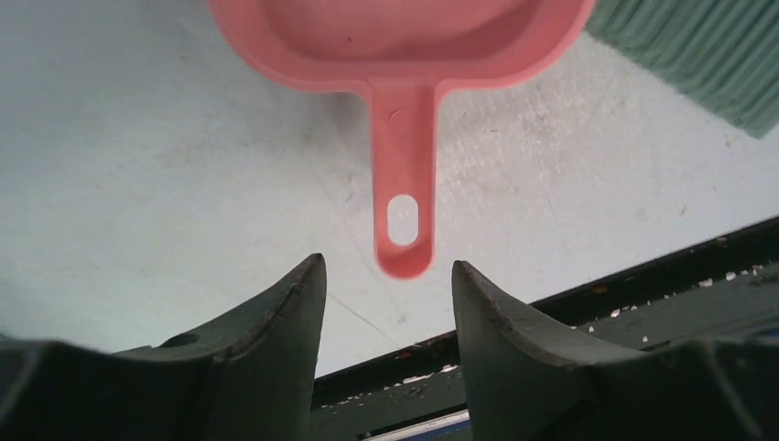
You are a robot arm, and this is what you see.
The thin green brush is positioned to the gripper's right.
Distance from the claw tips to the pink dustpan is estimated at 0.10 m.
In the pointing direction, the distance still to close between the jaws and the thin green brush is 0.09 m.
